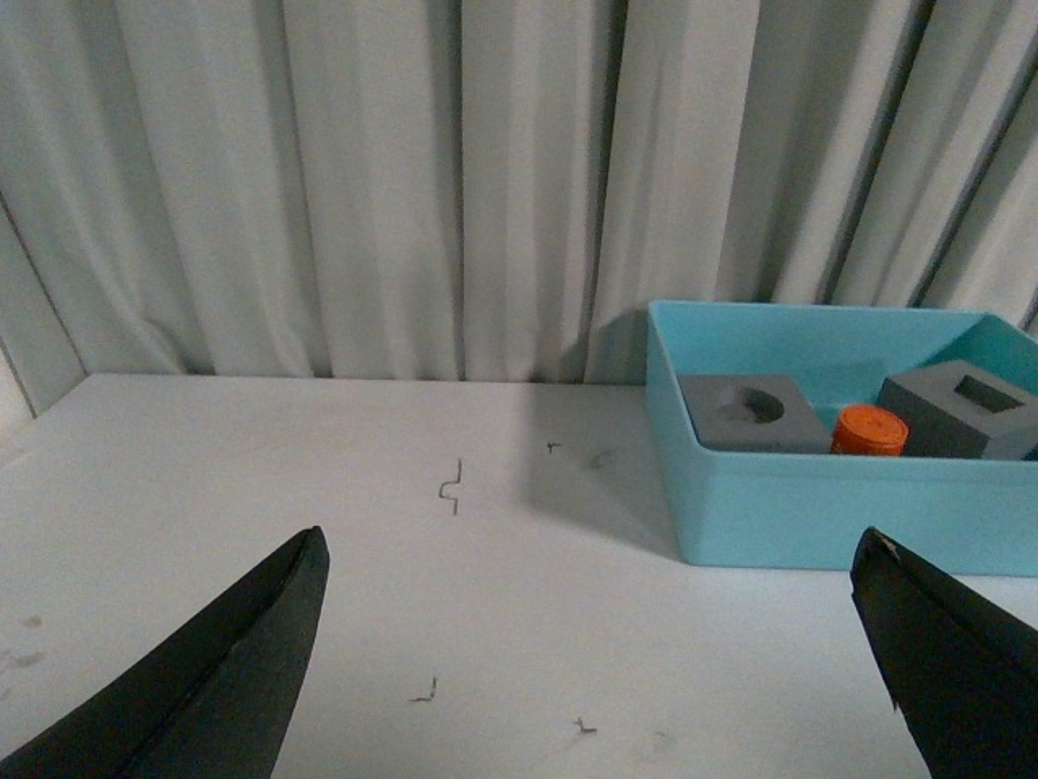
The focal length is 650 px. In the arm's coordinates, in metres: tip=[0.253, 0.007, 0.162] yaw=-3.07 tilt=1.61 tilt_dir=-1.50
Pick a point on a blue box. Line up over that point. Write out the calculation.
Blue box: pixel (751, 510)
Spot straight below the gripper: below the image
Error right in the image: about 0.145 m
Error up in the image: about 0.249 m
Image right, in the arm's axes = (cos(yaw), sin(yaw)) = (cos(-3.07), sin(-3.07)) = (-0.997, -0.072)
Image up, in the arm's axes = (-sin(yaw), cos(yaw)) = (0.072, -0.997)
Move = error right * image right + error up * image up = 0.145 * (-0.997, -0.072) + 0.249 * (0.072, -0.997) = (-0.127, -0.259) m
New position = tip + move = (0.253, 0.007) + (-0.127, -0.259) = (0.126, -0.252) m
Length of the move = sqrt((-0.127)^2 + (-0.259)^2) = 0.288 m
Lined up before the move (within 0.02 m)? 0.288 >= 0.02, so no
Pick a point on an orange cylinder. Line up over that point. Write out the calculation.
Orange cylinder: pixel (866, 429)
Spot straight below the gripper: below the image
Error right in the image: about 0.240 m
Error up in the image: about 0.307 m
Image right, in the arm's axes = (cos(yaw), sin(yaw)) = (cos(-3.07), sin(-3.07)) = (-0.997, -0.072)
Image up, in the arm's axes = (-sin(yaw), cos(yaw)) = (0.072, -0.997)
Move = error right * image right + error up * image up = 0.240 * (-0.997, -0.072) + 0.307 * (0.072, -0.997) = (-0.217, -0.323) m
New position = tip + move = (0.253, 0.007) + (-0.217, -0.323) = (0.036, -0.316) m
Length of the move = sqrt((-0.217)^2 + (-0.323)^2) = 0.389 m
Lined up before the move (within 0.02 m)? 0.389 >= 0.02, so no
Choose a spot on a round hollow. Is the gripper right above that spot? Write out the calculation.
Round hollow: pixel (740, 404)
Spot straight below the gripper: below the image
Error right in the image: about 0.167 m
Error up in the image: about 0.357 m
Image right, in the arm's axes = (cos(yaw), sin(yaw)) = (cos(-3.07), sin(-3.07)) = (-0.997, -0.072)
Image up, in the arm's axes = (-sin(yaw), cos(yaw)) = (0.072, -0.997)
Move = error right * image right + error up * image up = 0.167 * (-0.997, -0.072) + 0.357 * (0.072, -0.997) = (-0.141, -0.368) m
New position = tip + move = (0.253, 0.007) + (-0.141, -0.368) = (0.112, -0.361) m
Length of the move = sqrt((-0.141)^2 + (-0.368)^2) = 0.394 m
Lined up (within 0.02 m)? 0.394 >= 0.02, so no
